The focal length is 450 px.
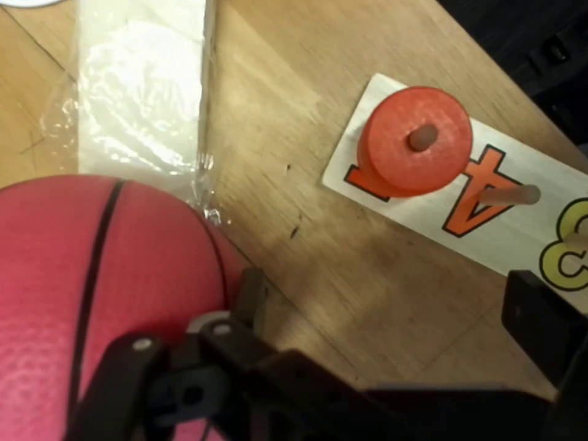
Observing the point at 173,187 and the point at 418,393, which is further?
the point at 173,187

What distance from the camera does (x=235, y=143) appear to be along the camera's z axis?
20.9cm

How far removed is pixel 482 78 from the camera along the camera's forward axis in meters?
0.200

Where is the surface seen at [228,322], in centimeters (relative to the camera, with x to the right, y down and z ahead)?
(-1.7, 2.7, 11.7)

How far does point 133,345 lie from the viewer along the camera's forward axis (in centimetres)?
10.5

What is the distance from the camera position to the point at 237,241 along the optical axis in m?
0.212

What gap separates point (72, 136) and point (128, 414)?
0.546ft

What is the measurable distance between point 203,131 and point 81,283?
0.106 metres

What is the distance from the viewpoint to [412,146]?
0.150 metres

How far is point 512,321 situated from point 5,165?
231mm

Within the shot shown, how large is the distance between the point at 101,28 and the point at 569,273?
8.73 inches

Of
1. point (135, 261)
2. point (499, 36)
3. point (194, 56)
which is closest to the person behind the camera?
point (135, 261)

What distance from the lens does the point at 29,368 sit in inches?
3.98

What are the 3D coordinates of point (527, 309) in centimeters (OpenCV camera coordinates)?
(7.6, 2.9, 14.5)

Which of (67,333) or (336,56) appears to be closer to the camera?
(67,333)

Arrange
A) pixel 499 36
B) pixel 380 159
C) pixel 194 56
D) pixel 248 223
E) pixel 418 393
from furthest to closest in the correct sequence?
pixel 499 36
pixel 248 223
pixel 194 56
pixel 380 159
pixel 418 393

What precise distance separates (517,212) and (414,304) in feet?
0.198

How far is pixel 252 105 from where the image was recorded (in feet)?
0.682

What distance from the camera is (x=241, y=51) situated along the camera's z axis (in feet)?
0.679

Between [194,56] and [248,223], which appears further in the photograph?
[248,223]

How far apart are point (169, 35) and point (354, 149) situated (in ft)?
0.296

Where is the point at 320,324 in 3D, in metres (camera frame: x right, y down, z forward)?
(0.012, 0.049, 0.211)

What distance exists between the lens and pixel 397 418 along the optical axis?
0.251 ft
